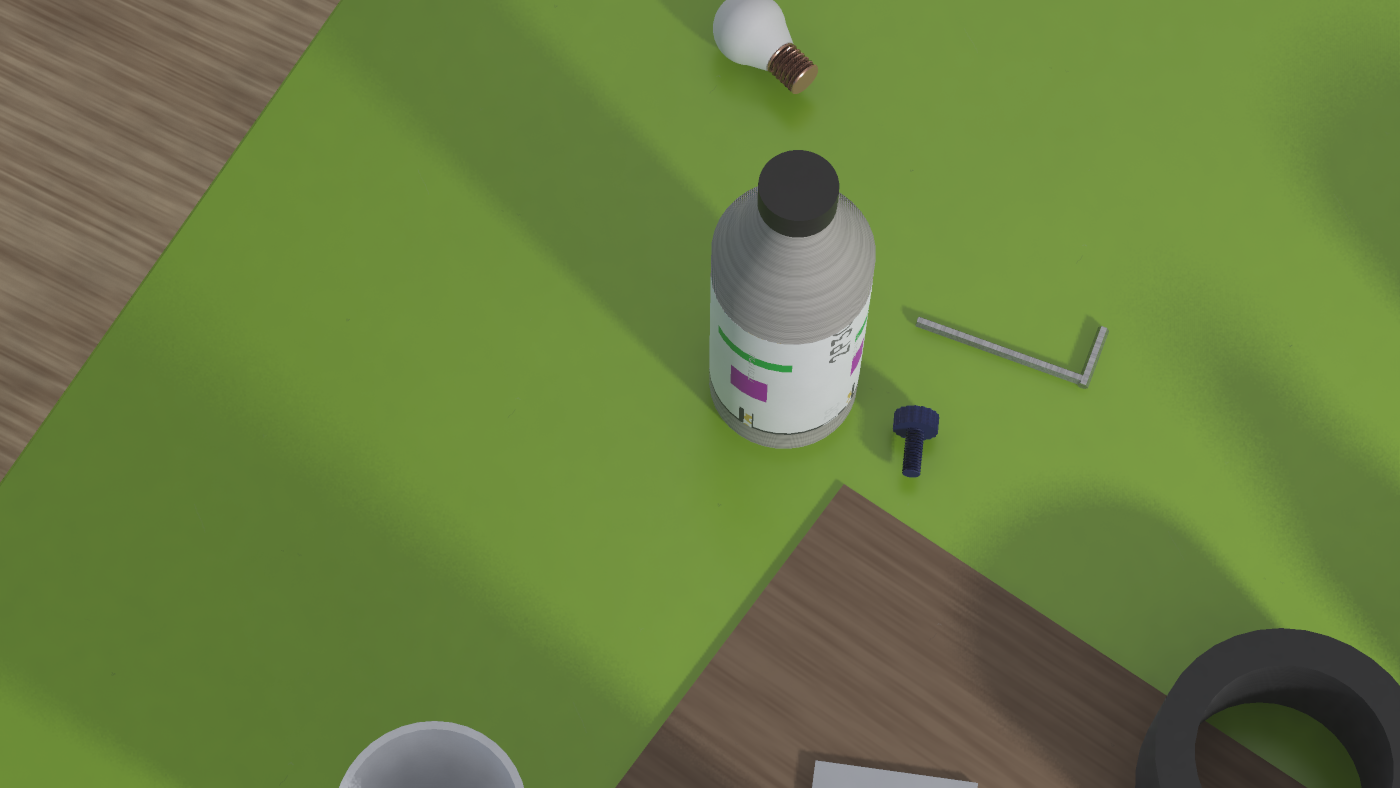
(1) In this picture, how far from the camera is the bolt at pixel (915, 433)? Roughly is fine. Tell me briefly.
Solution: Its depth is about 1061 mm.
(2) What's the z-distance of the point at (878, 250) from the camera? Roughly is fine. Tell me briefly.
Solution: Depth: 1112 mm.
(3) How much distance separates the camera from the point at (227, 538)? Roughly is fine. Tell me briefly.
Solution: 1055 mm, roughly.
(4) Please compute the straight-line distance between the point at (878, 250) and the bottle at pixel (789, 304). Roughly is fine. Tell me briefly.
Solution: Best guess: 164 mm.
